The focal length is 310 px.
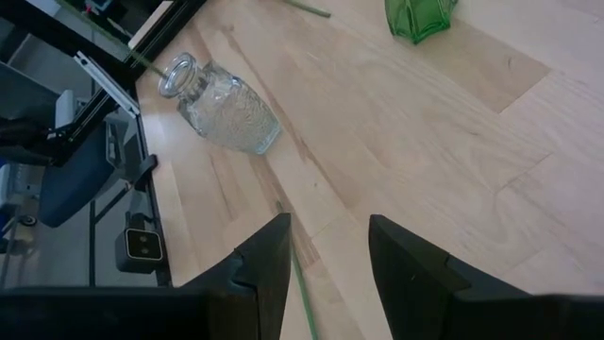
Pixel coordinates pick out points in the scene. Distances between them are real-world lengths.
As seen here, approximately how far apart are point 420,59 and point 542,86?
0.339ft

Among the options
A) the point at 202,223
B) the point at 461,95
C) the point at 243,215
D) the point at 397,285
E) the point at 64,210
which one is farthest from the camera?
the point at 64,210

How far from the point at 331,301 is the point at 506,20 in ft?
0.930

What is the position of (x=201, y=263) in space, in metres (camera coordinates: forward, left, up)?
(0.352, 0.117, -0.107)

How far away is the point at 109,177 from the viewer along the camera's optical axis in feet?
4.751

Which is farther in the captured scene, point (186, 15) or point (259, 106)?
point (186, 15)

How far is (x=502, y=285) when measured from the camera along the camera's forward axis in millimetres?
61

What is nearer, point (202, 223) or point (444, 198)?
point (444, 198)

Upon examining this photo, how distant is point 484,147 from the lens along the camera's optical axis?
0.234 metres

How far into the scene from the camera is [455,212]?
22.9 centimetres

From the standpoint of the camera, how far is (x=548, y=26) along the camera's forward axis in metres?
0.239

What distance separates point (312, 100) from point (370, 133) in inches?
3.52

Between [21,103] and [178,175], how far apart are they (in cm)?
144.6

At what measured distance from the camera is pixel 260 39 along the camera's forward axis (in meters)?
0.449

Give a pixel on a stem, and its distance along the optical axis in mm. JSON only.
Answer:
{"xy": [300, 284], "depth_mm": 275}

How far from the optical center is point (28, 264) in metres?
2.755

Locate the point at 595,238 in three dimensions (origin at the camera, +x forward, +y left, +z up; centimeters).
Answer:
(18.3, -17.8, -4.1)

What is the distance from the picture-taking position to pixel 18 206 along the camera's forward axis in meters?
1.959
